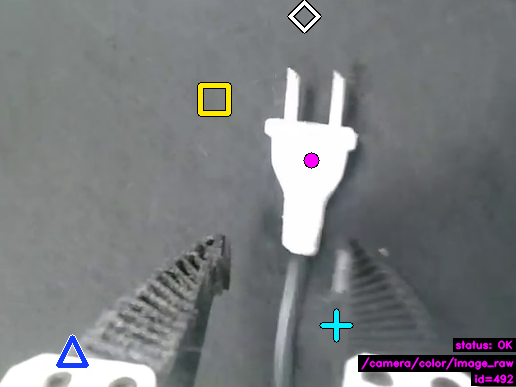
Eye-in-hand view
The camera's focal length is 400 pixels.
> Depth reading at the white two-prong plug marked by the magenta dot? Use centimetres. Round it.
12 cm.
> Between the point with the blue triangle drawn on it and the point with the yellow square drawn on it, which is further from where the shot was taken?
The point with the yellow square drawn on it.
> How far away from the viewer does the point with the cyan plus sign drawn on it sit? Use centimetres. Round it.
13 cm.
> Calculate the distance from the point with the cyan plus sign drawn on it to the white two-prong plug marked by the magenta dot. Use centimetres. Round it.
6 cm.
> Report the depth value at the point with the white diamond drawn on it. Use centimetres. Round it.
12 cm.
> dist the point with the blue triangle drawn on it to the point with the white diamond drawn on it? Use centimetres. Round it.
10 cm.
